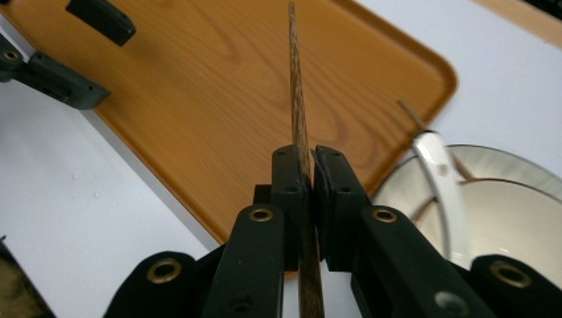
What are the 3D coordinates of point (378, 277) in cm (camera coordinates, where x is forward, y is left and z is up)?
(6.6, -2.3, -2.7)

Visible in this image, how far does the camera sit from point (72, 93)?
16.6 centimetres

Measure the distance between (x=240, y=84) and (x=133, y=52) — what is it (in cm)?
10.2

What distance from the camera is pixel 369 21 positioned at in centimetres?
29.7

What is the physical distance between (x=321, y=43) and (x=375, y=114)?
9.2 centimetres

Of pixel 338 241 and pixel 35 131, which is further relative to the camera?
pixel 35 131

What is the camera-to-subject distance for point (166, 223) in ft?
0.649

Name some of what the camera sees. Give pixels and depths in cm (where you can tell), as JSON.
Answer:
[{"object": "chopstick", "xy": [296, 100]}, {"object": "white-handled utensil", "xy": [440, 182], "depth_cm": 13.8}, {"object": "bowl", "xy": [524, 219], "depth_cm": 16.2}]

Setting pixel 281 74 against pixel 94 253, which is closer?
pixel 94 253

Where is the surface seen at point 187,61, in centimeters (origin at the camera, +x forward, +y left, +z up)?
(25.8, 8.3, 8.8)

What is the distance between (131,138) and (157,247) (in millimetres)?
86

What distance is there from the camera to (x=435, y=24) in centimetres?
31.4

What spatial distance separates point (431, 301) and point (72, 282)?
0.208m

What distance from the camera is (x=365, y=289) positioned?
2.81 inches

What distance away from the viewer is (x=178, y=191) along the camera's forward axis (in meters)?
0.206

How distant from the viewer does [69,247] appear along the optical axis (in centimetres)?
18.5

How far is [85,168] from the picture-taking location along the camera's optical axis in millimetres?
208

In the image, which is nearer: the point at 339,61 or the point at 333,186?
the point at 333,186
